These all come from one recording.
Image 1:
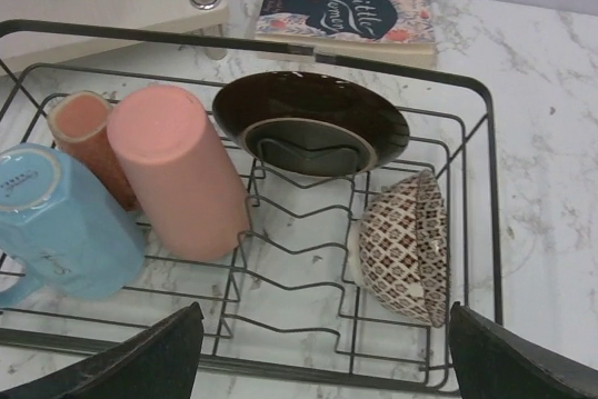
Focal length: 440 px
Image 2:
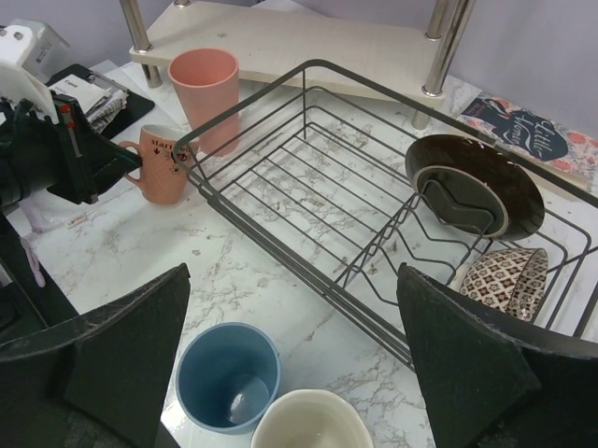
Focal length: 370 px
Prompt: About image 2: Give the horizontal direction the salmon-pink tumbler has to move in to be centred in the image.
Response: Right.

